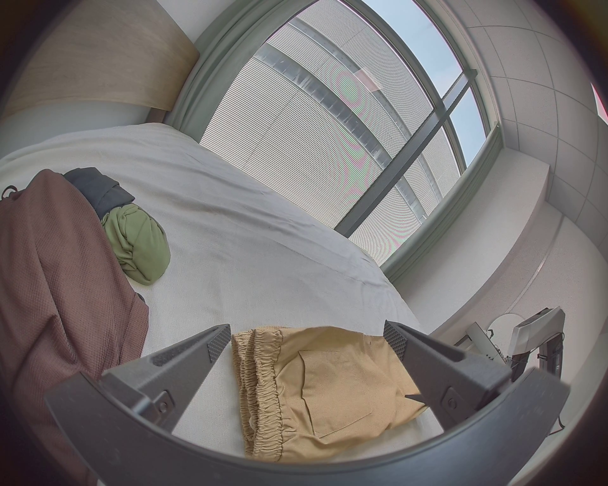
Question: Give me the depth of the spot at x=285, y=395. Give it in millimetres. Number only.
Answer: 149

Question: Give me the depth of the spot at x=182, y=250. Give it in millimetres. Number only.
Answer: 249

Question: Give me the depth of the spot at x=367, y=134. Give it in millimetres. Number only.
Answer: 1108

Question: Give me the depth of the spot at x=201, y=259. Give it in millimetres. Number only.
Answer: 268

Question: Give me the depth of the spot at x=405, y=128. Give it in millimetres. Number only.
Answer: 1125

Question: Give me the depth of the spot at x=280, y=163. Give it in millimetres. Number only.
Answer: 1100

